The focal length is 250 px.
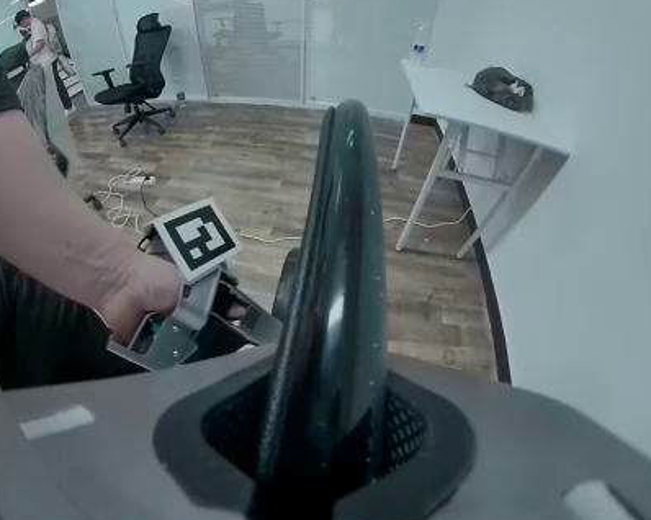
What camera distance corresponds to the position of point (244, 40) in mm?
1815

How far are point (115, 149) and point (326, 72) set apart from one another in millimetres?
2284

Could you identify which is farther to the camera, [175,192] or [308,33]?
[308,33]

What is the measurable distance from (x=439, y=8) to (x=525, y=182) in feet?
5.693

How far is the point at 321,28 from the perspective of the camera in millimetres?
1651

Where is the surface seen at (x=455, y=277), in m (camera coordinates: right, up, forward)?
(0.689, -0.105, 1.237)

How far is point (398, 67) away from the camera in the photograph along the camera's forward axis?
1.842 m

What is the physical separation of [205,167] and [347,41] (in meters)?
1.714

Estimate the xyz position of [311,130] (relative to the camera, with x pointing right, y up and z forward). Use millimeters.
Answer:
(-128, 1174, 2036)

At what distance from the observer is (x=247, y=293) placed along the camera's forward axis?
1153 mm

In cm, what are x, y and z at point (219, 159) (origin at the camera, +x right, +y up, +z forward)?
(-84.0, 77.6, 175.1)

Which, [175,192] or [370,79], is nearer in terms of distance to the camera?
[175,192]

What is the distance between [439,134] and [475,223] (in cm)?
123.3

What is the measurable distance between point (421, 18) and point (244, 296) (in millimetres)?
2547

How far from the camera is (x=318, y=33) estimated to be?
169.3cm

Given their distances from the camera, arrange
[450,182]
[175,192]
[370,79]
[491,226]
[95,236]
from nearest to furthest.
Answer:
[95,236]
[491,226]
[175,192]
[450,182]
[370,79]

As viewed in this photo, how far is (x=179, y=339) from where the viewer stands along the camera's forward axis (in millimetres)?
207

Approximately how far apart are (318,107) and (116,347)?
106.85 inches

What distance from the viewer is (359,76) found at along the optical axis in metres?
1.979

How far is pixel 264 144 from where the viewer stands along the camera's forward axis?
6.170 ft

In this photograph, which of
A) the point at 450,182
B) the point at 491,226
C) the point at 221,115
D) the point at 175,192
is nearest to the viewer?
the point at 491,226

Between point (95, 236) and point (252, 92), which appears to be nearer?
point (95, 236)

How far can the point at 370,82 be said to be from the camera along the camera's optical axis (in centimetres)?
201.3
